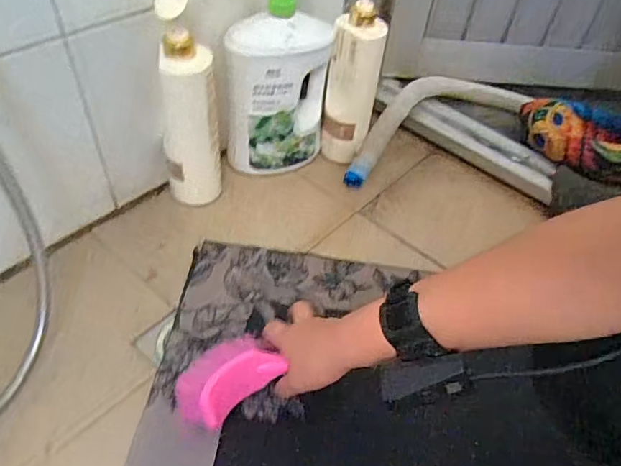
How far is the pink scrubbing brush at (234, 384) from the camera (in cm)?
52.0
